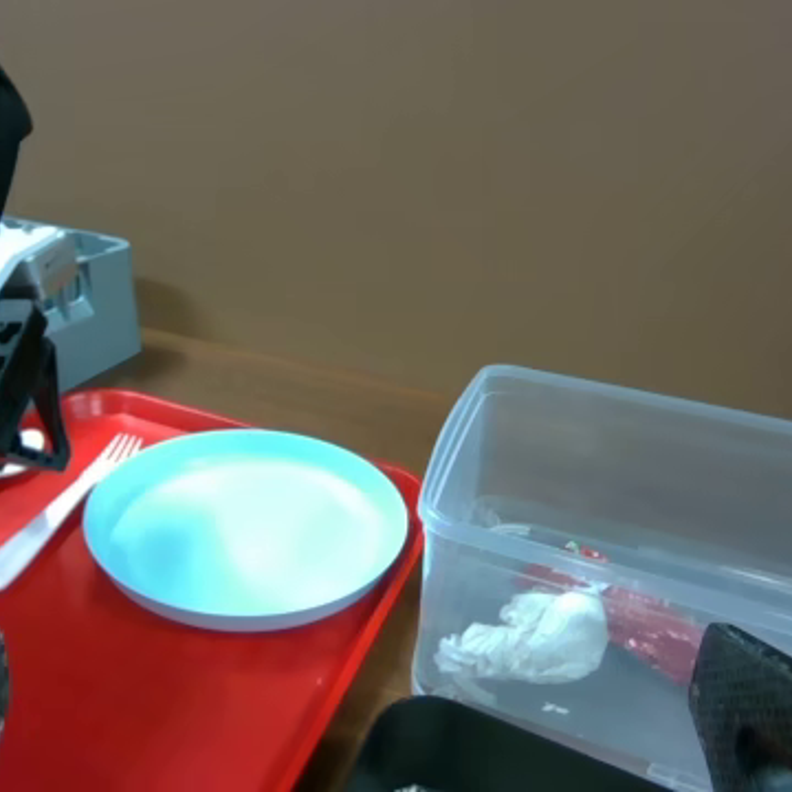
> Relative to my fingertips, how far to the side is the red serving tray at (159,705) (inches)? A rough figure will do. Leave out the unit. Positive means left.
3
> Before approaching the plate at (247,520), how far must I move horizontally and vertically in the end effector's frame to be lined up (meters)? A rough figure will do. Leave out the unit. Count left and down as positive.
0.06, 0.18
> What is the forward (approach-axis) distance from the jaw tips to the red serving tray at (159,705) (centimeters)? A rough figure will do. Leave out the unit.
15
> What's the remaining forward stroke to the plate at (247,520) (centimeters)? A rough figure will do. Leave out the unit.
29
